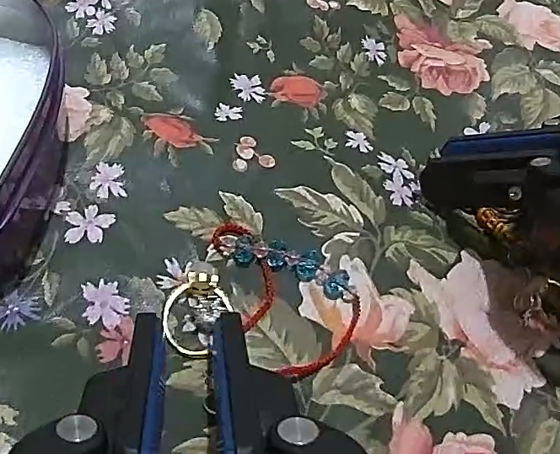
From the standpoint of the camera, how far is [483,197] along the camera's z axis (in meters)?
0.168

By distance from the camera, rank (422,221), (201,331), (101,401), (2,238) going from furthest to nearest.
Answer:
(422,221) → (201,331) → (2,238) → (101,401)

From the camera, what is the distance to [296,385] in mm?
132

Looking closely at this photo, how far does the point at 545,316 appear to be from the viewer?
171 millimetres

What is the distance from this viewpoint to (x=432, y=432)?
133 millimetres

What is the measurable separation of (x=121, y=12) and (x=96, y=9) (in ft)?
0.036

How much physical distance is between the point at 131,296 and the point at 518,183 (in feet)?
0.405

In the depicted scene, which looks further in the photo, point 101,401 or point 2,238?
point 2,238

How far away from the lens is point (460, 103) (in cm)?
23.6

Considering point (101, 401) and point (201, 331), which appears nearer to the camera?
point (101, 401)

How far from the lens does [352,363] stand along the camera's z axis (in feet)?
0.460

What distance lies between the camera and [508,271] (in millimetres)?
182

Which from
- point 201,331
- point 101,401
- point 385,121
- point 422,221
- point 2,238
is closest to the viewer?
point 101,401

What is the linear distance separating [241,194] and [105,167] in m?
0.044

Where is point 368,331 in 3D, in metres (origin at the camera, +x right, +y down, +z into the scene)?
(0.026, 0.030, 0.148)

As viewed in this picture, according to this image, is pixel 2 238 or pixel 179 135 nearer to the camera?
pixel 2 238

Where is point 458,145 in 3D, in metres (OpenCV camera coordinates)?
(0.069, -0.030, 0.189)

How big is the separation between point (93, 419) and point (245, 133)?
0.416ft

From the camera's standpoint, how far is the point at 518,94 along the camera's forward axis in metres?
0.233

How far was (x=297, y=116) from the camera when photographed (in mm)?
200

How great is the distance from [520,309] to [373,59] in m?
0.133

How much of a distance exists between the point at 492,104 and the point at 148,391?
0.691 ft

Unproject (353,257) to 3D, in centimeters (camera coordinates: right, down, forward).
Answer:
(2.4, 1.0, 16.4)
